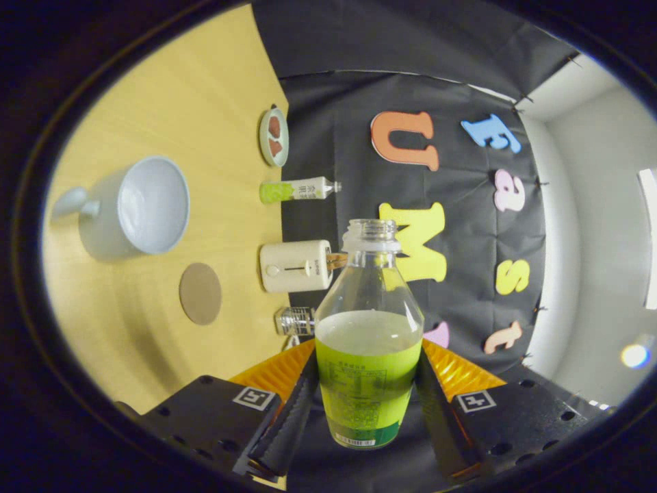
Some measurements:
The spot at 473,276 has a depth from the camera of 79.7 cm.
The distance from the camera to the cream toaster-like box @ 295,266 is 51.0 cm.
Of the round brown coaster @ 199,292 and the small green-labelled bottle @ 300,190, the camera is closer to the round brown coaster.
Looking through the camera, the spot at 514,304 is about 79.7 cm away.
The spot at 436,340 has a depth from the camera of 80.2 cm.
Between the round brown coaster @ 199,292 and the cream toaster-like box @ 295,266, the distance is 24.3 cm.
